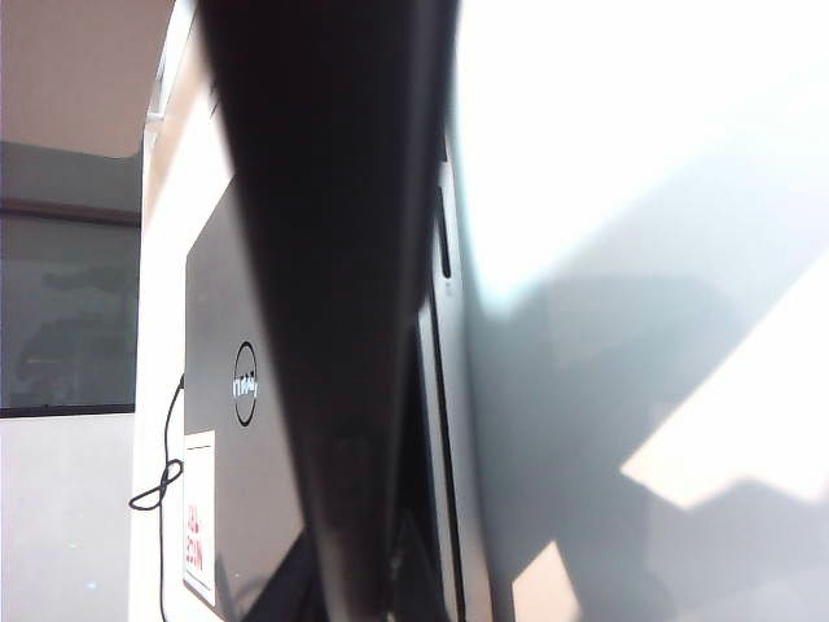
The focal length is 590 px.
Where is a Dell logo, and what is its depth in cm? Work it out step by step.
Location: (246, 382)
Edge pixels: (245, 341), (245, 425)
Span in the image = 425 - 341 = 84 px
Physical span: about 3.8 cm
Depth = focal length * physical span / span in the image = 590 * 3.8 / 84 = 26.7 cm
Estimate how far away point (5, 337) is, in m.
2.806
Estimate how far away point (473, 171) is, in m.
0.153
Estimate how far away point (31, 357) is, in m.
2.823
